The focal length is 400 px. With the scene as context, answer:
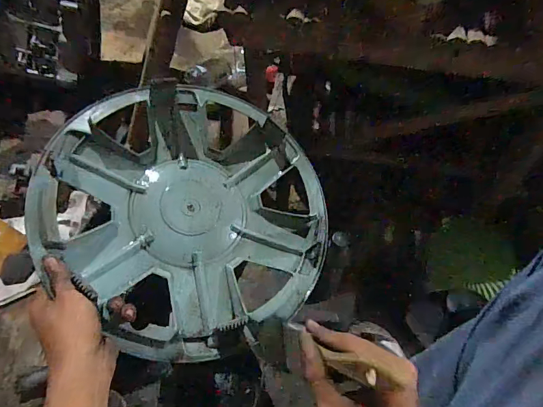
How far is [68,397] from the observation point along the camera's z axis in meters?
0.326

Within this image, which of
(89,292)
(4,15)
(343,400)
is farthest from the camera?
(4,15)

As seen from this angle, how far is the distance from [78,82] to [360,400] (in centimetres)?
104.1

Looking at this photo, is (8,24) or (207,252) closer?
(207,252)

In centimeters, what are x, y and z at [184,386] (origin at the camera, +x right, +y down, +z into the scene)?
(-16.9, 35.5, 76.5)

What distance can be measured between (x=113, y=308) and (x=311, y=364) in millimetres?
199

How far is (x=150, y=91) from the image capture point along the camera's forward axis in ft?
1.704

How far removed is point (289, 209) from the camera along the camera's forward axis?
0.536 metres

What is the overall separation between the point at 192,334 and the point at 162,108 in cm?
29.5

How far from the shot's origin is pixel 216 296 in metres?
0.471

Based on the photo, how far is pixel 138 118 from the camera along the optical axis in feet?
1.689

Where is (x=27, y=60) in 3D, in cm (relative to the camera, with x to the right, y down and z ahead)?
(-62.6, -36.7, 99.4)

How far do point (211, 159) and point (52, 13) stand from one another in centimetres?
76.6

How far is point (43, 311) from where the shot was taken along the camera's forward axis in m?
0.364

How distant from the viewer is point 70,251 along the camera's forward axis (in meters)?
0.419

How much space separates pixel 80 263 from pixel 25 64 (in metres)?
0.829

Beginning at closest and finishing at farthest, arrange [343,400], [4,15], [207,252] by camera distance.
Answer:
1. [343,400]
2. [207,252]
3. [4,15]

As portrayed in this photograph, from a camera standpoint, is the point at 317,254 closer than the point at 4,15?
Yes

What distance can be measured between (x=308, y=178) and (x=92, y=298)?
0.304 metres

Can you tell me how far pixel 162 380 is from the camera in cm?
76.0

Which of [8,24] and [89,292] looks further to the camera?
[8,24]

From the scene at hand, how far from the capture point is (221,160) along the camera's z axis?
548 mm

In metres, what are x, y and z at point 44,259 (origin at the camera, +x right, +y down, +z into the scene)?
(-0.239, 0.058, 0.407)
